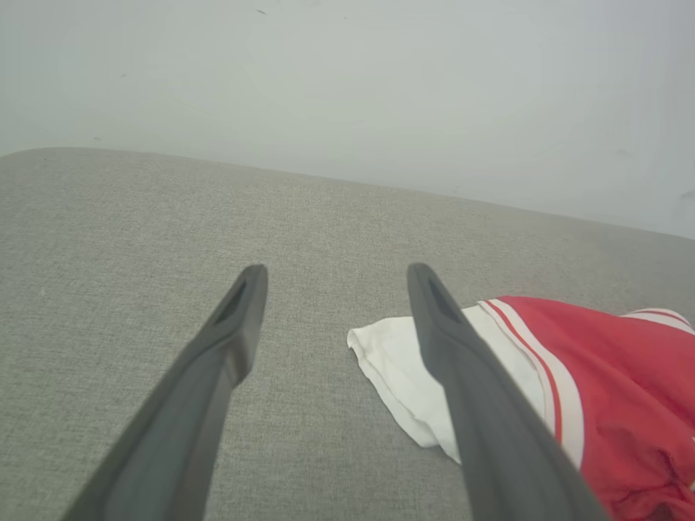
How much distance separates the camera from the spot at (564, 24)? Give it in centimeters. about 49.5 centimeters
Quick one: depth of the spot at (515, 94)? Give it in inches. about 21.9 inches
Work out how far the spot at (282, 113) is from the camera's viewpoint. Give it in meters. about 0.563 meters
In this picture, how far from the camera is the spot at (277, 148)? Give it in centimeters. about 59.8 centimeters
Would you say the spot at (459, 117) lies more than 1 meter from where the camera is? no
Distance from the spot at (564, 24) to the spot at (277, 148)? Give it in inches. about 18.8 inches
